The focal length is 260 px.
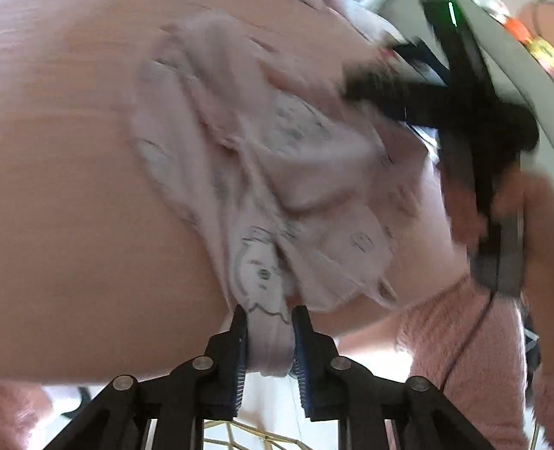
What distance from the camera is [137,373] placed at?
107 mm

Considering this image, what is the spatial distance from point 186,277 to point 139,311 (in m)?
0.033

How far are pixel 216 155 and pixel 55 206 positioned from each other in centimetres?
10.6

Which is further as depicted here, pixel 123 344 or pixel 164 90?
pixel 164 90

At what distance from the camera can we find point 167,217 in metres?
0.139

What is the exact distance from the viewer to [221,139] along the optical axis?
6.45 inches

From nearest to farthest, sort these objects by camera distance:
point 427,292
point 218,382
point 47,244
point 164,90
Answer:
point 218,382
point 47,244
point 164,90
point 427,292

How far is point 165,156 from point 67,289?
0.313 feet

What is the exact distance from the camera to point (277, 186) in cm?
17.0

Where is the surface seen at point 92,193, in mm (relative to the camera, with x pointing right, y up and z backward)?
(-103, 20, -120)

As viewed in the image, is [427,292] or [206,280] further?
[427,292]

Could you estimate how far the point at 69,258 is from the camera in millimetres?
108

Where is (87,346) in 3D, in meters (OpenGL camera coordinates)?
(-0.098, -0.061, -0.098)

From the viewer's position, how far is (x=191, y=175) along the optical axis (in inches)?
5.68

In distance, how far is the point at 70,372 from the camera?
0.086 m

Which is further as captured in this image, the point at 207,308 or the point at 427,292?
the point at 427,292

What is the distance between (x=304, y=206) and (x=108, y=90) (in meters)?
0.169

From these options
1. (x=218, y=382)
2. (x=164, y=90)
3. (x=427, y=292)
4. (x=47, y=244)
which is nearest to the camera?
(x=218, y=382)

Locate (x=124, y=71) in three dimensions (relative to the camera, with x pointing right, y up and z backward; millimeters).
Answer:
(-120, 126, -158)

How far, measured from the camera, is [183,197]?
14.3cm

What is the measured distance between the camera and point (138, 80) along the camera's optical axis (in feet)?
0.521

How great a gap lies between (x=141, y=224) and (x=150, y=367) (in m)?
0.077

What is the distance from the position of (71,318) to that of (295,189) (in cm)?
15.7
